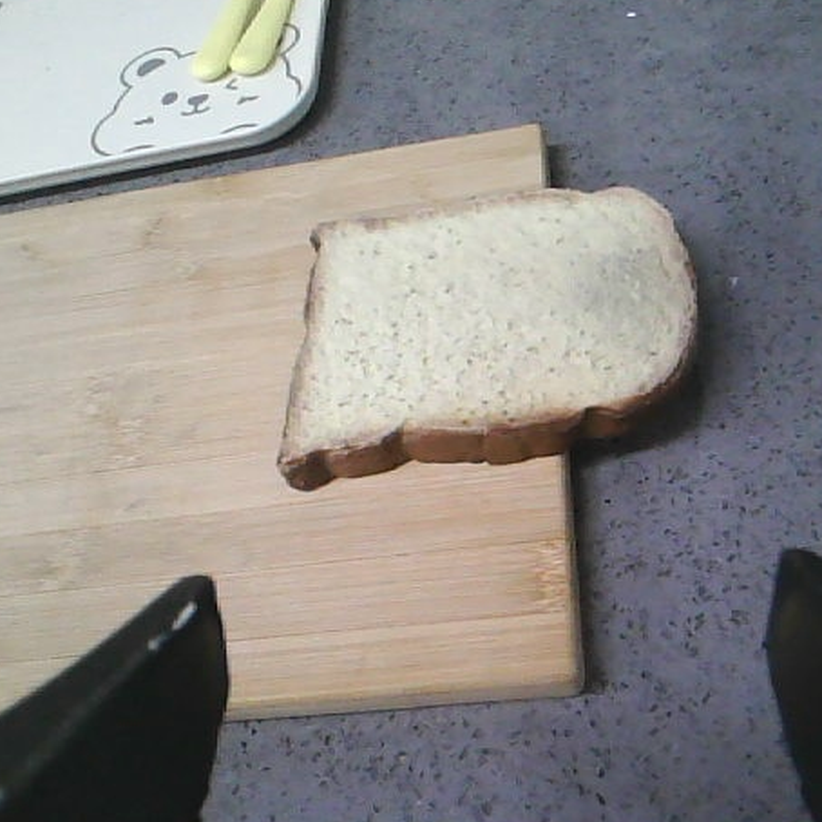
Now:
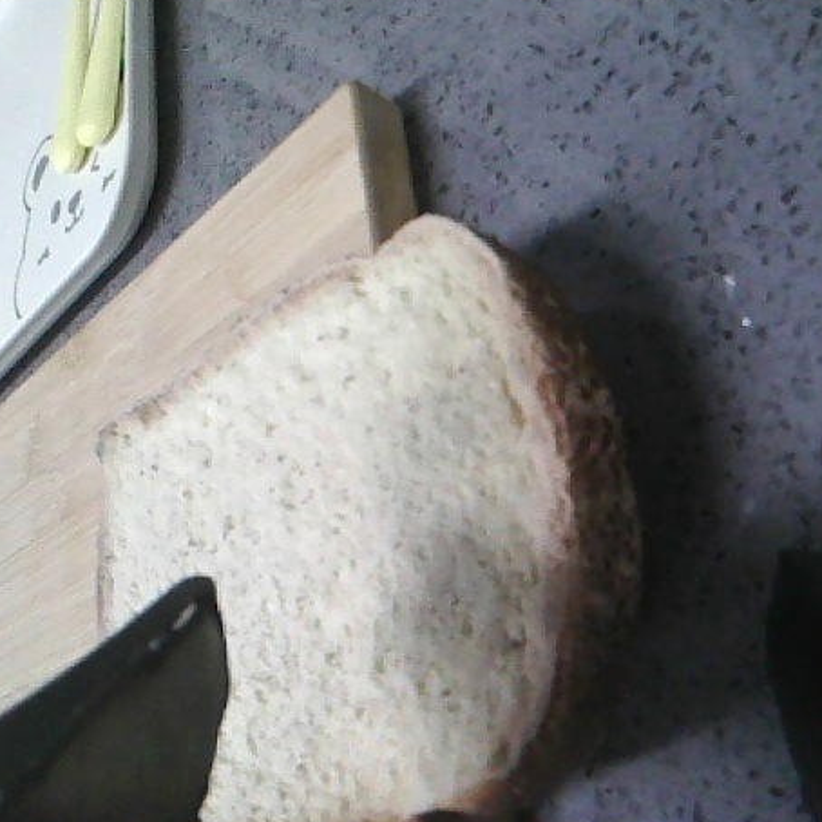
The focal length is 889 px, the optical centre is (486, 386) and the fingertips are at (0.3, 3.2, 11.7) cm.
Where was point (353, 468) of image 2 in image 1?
[558, 276]
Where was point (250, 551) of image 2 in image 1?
[469, 300]
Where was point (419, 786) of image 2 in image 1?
[589, 398]
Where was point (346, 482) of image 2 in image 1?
[552, 281]
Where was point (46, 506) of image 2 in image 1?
[167, 268]
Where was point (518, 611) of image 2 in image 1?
[658, 341]
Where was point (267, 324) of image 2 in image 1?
[499, 204]
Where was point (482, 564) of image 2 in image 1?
[639, 322]
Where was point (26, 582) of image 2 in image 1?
[127, 311]
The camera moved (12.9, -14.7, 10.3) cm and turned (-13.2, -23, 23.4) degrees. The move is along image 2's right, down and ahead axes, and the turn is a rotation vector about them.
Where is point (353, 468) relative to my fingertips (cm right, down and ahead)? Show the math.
In image 1: (558, 276)
Lens distortion: small
Without the rotation = (558, 276) rotated by (13.2, 23, -23.4) degrees = (850, -70)
Disparity in y = -70 − 468 = -538 px
Pixels from centre = -70 − 386 = -456 px
Depth = (focal length × move down − pixels from centre × move ahead) ÷ disparity = (889 × (-14.7) − (-456) × 10.3) ÷ (-538) = (-13068.3 − (-4696.8)) ÷ (-538) = -8371.5 ÷ (-538) = 15.6 cm
Right of the camera = (x − centre x) × depth ÷ focal length = (353 − 486) × 15.6 ÷ 889 = -2.3 cm
Down from the camera = (y − centre y) × depth ÷ focal length = (468 − 386) × 15.6 ÷ 889 = 1.4 cm
From the fingertips = (right, down, depth) − fingertips = (-2.3, 1.4, 15.6) − (0.3, 3.2, 11.7) = (-2.6, -1.8, 3.9) cm
Is that point where the fingertips would close? no
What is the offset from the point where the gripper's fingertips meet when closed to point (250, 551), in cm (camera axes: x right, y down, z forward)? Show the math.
In image 1: (469, 300)
Lens distortion: small
Without the rotation = (469, 300) rotated by (13.2, 23, -23.4) degrees = (759, 11)
Disparity in y = 11 − 551 = -540 px
Pixels from centre = 11 − 386 = -375 px
Depth = (focal length × move down − pixels from centre × move ahead) ÷ disparity = (889 × (-14.7) − (-375) × 10.3) ÷ (-540) = (-13068.3 − (-3862.5)) ÷ (-540) = -9205.8 ÷ (-540) = 17.0 cm
Right of the camera = (x − centre x) × depth ÷ focal length = (250 − 486) × 17.0 ÷ 889 = -4.5 cm
Down from the camera = (y − centre y) × depth ÷ focal length = (551 − 386) × 17.0 ÷ 889 = 3.2 cm
From the fingertips = (right, down, depth) − fingertips = (-4.5, 3.2, 17.0) − (0.3, 3.2, 11.7) = (-4.8, 0.0, 5.3) cm
Is that point where the fingertips would close? no
